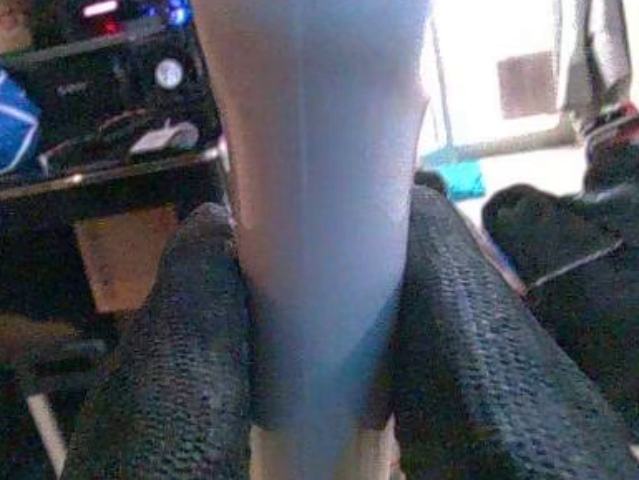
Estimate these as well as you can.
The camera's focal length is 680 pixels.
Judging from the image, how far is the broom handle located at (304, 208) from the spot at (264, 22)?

~1.9 centimetres

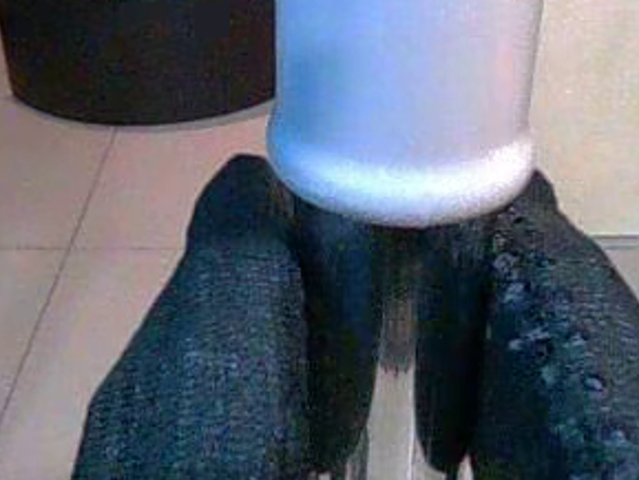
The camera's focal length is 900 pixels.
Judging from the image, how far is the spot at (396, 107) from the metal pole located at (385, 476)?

~3.9 centimetres

